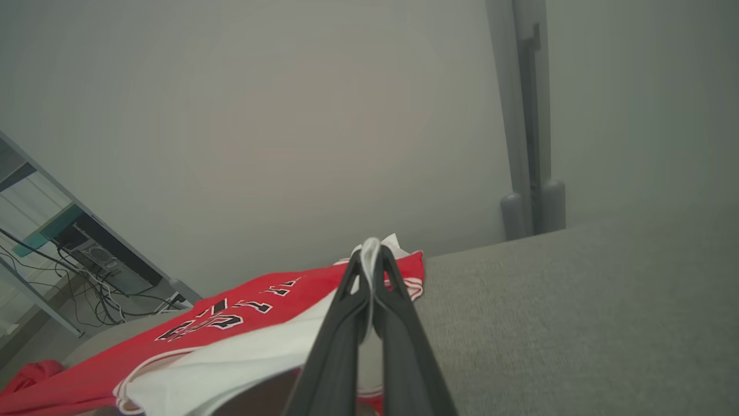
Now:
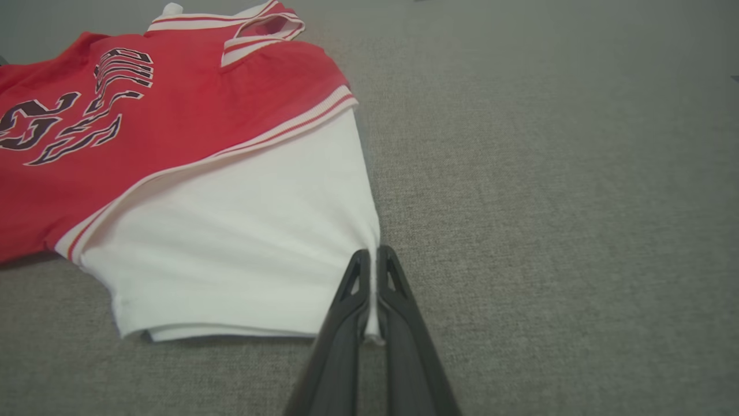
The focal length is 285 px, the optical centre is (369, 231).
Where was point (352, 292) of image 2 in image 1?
on the gripper
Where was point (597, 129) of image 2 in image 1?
out of view
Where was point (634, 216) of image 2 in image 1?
out of view
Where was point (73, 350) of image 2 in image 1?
out of view
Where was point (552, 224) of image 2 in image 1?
out of view
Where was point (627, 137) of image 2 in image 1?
out of view
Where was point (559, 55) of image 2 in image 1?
out of view
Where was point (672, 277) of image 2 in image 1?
out of view
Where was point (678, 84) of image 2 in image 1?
out of view
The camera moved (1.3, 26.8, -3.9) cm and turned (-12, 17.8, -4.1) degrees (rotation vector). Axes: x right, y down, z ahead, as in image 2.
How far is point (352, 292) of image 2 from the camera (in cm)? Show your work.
Same point in image 1: it moves with the camera, so can't triangulate
Depth ~ 8.5 cm
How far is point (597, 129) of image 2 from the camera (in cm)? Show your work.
Same point in image 1: out of view, so can't triangulate
Depth ~ 15.6 cm
